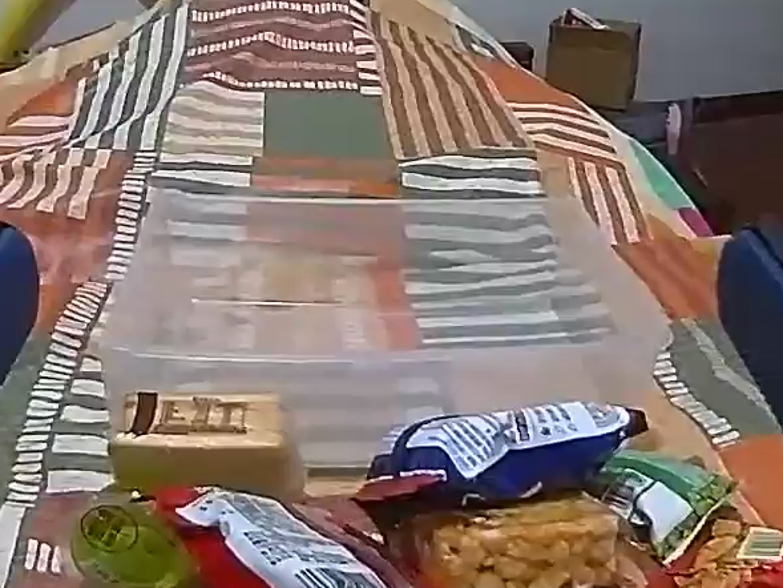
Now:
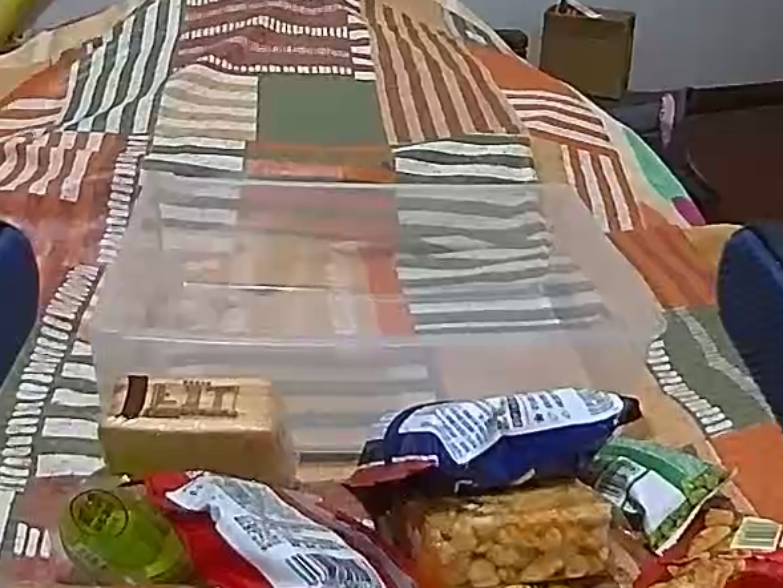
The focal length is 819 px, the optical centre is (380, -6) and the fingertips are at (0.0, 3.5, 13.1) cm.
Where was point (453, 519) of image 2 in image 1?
[462, 532]
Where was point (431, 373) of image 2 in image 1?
[439, 387]
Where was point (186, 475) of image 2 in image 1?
[196, 491]
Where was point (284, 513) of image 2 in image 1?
[294, 527]
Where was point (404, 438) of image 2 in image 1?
[413, 452]
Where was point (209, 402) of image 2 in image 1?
[218, 418]
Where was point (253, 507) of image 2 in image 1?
[262, 522]
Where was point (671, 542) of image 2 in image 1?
[678, 552]
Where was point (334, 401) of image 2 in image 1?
[343, 415]
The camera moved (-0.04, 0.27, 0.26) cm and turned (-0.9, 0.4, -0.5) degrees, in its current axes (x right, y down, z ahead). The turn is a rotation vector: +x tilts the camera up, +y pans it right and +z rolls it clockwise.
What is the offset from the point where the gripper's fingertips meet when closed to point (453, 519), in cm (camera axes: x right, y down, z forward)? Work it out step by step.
Match in image 1: (462, 532)
Lens distortion: too large to triangulate
Depth by eye ≈ 25.2 cm
Right of the camera ≈ 2.7 cm
Down from the camera ≈ 19.0 cm
From the fingertips = (right, down, depth) − fingertips = (2.7, 19.0, 25.2) − (0.0, 3.5, 13.1) = (2.7, 15.5, 12.1) cm
Between the fingers? no
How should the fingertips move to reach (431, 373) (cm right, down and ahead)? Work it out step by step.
Match in image 1: (439, 387)
Lens distortion: too large to triangulate
Depth by eye ≈ 33.9 cm
Right of the camera ≈ 2.3 cm
Down from the camera ≈ 17.0 cm
From the fingertips = (right, down, depth) − fingertips = (2.3, 17.0, 33.9) − (0.0, 3.5, 13.1) = (2.3, 13.5, 20.8) cm
Between the fingers? no
